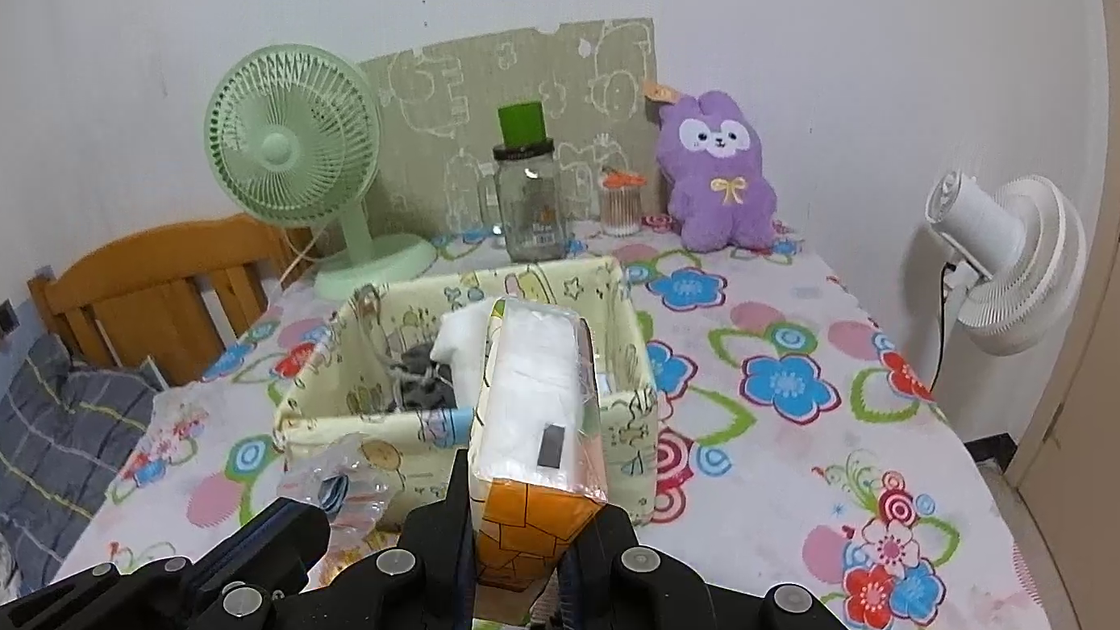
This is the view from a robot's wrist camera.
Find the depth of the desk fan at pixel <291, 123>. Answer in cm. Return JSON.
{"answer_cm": 43.9}
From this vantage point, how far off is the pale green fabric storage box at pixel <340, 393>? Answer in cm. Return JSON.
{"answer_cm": 30.1}
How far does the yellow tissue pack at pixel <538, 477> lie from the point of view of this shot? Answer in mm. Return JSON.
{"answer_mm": 79}
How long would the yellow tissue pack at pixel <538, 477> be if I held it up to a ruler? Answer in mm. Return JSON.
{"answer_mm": 63}
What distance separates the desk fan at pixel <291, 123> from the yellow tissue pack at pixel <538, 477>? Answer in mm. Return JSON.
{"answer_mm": 493}
